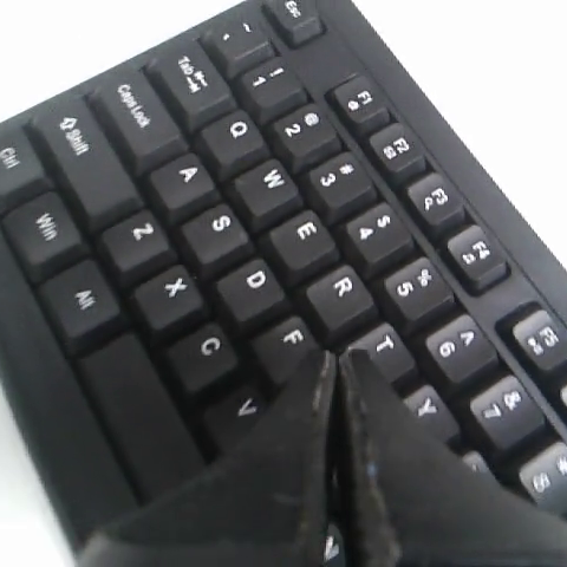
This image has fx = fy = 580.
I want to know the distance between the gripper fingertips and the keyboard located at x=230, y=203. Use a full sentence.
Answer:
Measured at the fingertips, my distance to the keyboard is 71 millimeters.
